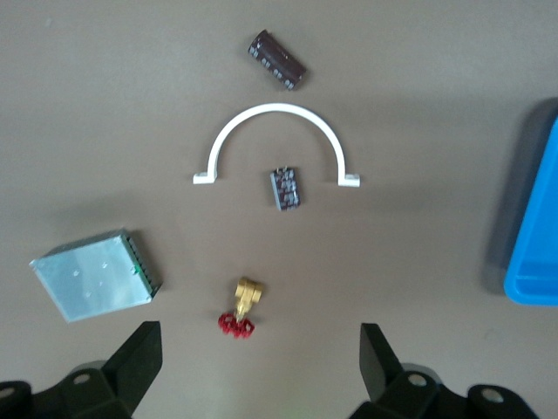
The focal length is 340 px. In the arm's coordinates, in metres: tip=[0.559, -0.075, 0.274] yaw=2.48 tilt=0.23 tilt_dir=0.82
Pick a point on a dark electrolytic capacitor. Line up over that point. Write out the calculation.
Dark electrolytic capacitor: pixel (266, 50)
Where the gripper would land: (276, 198)
Error right in the image ≈ -0.006 m
Error up in the image ≈ 0.161 m
Image right, in the arm's axes = (cos(yaw), sin(yaw)) = (cos(2.48), sin(2.48)) = (-0.789, 0.614)
Image up, in the arm's axes = (-sin(yaw), cos(yaw)) = (-0.614, -0.789)
Move = error right · image right + error up · image up = -0.006 · (-0.789, 0.614) + 0.161 · (-0.614, -0.789) = (-0.094, -0.131) m
Goal = tip + move = (0.559, -0.075) + (-0.094, -0.131) = (0.465, -0.206) m
Distance to move = √((-0.094)² + (-0.131)²) = 0.161 m
Lined up before moving (within 0.02 m)? 0.161 ≥ 0.02, so no
